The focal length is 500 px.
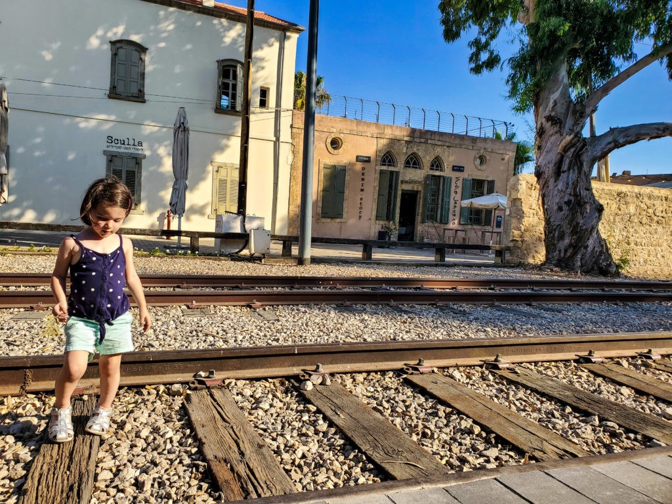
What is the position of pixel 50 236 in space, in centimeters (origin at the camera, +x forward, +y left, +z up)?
(1560, 894, 48)

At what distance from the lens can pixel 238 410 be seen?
2.85m

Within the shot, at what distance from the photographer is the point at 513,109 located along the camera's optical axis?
15.1 meters

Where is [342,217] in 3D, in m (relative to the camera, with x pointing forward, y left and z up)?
(21.81, -0.27, 1.51)

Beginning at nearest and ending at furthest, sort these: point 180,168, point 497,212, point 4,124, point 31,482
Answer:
point 31,482
point 4,124
point 180,168
point 497,212

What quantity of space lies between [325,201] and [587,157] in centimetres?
1082

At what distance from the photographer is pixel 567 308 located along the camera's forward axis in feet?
23.8

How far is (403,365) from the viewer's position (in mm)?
3816

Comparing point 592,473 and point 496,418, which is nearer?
point 592,473

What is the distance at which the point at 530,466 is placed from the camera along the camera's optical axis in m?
2.28

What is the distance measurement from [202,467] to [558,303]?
6708 mm

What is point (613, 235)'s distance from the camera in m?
15.8

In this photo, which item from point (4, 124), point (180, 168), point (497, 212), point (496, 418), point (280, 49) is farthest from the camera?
point (497, 212)

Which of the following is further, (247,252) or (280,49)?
(280,49)

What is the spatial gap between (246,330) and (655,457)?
3.44m

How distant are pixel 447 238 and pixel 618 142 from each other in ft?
36.6

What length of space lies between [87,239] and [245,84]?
13.3 meters

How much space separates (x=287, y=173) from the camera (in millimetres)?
19109

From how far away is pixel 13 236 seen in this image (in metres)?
14.5

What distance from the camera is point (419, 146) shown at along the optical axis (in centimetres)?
2322

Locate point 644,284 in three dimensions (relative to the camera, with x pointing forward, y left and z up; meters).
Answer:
(10.12, -6.27, -0.66)

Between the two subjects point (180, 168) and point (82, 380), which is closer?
point (82, 380)

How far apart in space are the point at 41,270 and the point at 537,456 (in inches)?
314
